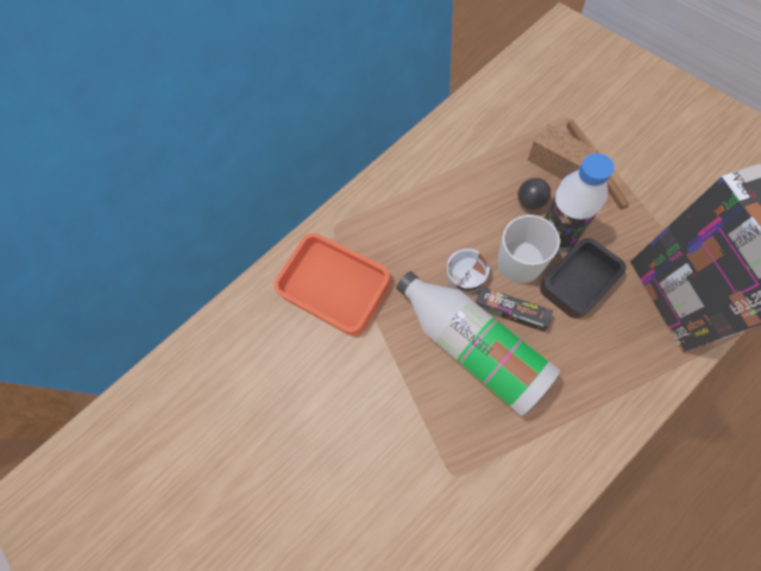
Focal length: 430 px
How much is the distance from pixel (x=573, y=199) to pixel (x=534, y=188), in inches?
3.9 inches
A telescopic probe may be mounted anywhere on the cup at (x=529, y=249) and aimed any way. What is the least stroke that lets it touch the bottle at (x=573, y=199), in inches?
0.3 inches
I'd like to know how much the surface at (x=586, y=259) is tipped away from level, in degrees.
1 degree
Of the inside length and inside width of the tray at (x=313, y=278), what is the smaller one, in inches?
3.4 inches
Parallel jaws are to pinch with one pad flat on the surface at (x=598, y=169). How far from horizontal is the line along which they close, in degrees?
90 degrees
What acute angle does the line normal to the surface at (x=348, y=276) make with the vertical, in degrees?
0 degrees
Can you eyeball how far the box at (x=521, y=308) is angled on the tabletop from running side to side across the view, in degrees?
22 degrees
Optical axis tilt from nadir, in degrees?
21 degrees
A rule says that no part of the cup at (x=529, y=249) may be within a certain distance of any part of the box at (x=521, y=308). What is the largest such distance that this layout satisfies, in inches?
1.1 inches
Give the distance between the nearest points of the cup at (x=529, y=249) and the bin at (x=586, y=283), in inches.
0.3 inches
